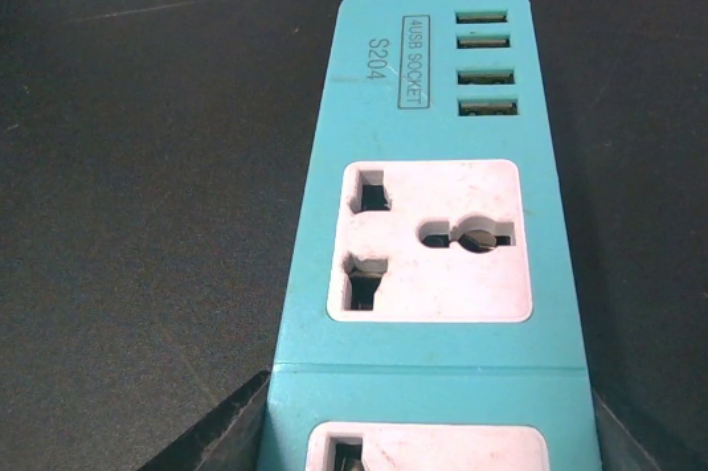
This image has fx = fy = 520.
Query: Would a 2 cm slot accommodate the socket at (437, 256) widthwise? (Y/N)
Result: N
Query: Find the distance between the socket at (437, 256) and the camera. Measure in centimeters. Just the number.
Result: 9.1
